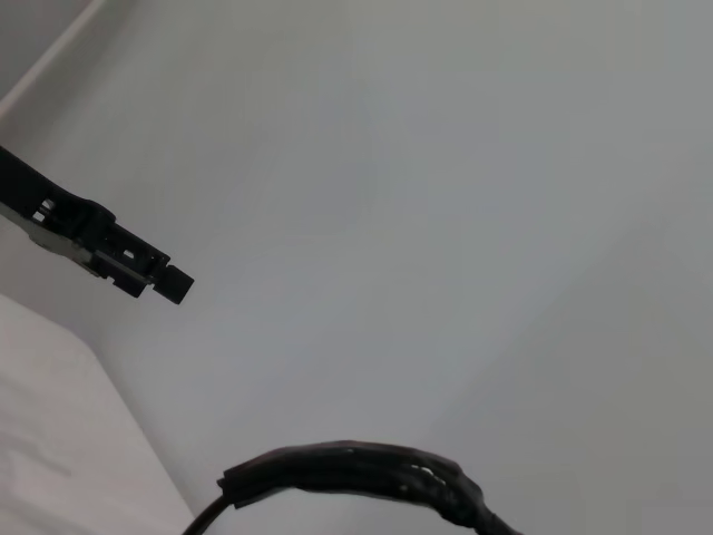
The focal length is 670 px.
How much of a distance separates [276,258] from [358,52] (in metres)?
0.254

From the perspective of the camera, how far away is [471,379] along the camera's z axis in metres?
0.518

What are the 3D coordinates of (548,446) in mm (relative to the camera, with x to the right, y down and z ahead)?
(126, 121, 464)

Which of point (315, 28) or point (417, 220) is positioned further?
point (315, 28)

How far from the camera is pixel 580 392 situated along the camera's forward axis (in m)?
0.471

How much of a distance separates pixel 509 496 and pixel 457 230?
22.7cm

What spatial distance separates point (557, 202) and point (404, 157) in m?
0.168

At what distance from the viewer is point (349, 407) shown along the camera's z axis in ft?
1.846

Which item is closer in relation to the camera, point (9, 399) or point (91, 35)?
point (9, 399)

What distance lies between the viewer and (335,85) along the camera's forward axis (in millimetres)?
753

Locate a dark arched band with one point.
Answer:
(358, 468)

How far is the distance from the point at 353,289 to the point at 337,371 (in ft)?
0.259

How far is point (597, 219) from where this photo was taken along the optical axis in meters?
0.525

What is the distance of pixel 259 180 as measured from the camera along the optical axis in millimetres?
754

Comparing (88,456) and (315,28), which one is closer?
(88,456)

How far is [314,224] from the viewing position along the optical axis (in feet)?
2.232

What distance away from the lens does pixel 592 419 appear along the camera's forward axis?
0.458 metres

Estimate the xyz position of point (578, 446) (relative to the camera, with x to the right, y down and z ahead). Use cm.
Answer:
(14.3, 11.9, 45.4)
